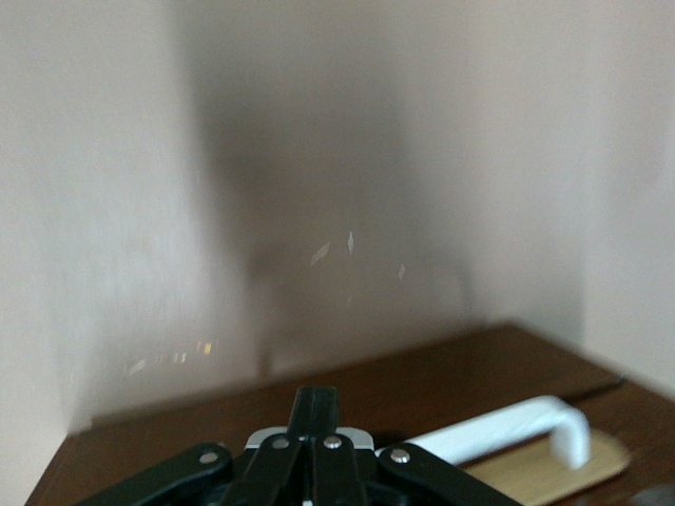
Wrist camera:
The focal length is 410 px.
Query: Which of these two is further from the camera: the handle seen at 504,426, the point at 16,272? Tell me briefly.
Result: The farther one is the point at 16,272.
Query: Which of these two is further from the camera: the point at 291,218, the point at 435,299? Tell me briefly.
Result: The farther one is the point at 435,299.
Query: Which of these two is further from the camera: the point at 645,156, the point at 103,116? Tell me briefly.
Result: The farther one is the point at 645,156.
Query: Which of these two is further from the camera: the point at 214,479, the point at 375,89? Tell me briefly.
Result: The farther one is the point at 375,89.
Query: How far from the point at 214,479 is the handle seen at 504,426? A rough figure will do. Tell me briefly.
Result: Close to 13 centimeters.
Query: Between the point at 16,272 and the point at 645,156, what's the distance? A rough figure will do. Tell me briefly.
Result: It's about 50 centimeters.
